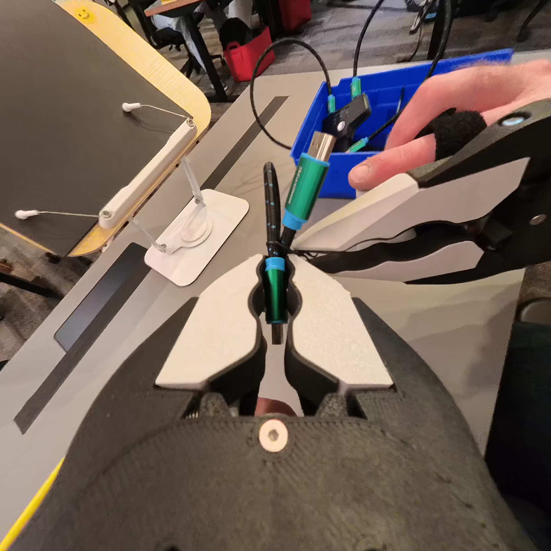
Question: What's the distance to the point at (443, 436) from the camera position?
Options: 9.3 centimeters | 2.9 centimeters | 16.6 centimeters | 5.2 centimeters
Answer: 5.2 centimeters

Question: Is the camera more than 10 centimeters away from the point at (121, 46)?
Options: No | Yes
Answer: Yes

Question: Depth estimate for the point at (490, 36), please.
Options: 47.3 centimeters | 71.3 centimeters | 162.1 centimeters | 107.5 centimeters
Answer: 162.1 centimeters

